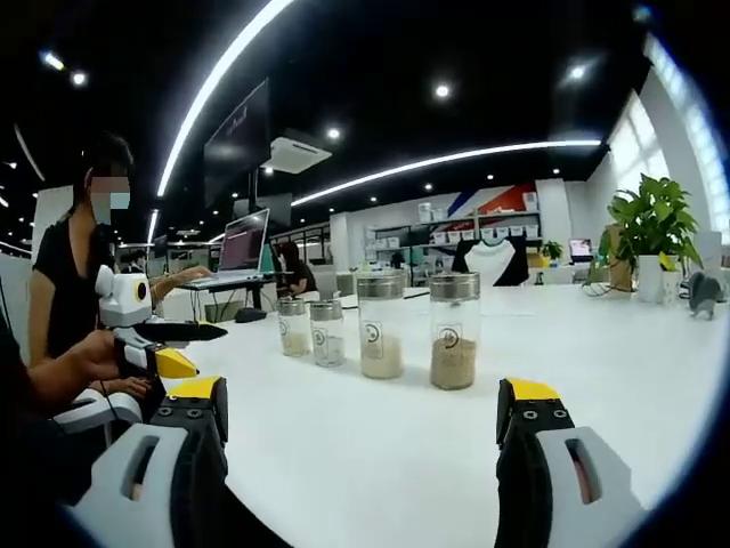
Need the closer of the spot at pixel (x=249, y=362) and the spot at pixel (x=306, y=413) to the camera.

the spot at pixel (x=306, y=413)

Need the closer of the spot at pixel (x=183, y=393) and the spot at pixel (x=282, y=218) to the camera.

the spot at pixel (x=183, y=393)

Need the closer of the spot at pixel (x=219, y=209) and the spot at pixel (x=564, y=207) to the camera.

the spot at pixel (x=564, y=207)

distance from the spot at pixel (x=249, y=362) to the spot at pixel (x=183, y=393), in millimetres? Roughly is fine.

about 267 mm

Checking: how far is the spot at pixel (x=405, y=333) from my camera right now, in millimetres? Roughly is fine.

about 445 mm

For the log: distance between the spot at pixel (x=405, y=333) and the spot at pixel (x=219, y=209), in millimetres? Roughly is fine.

about 5530 mm

How far is the spot at pixel (x=306, y=413) away from the spot at pixel (x=564, y=207), in millimetres? Roughly is fine.

about 5463 mm

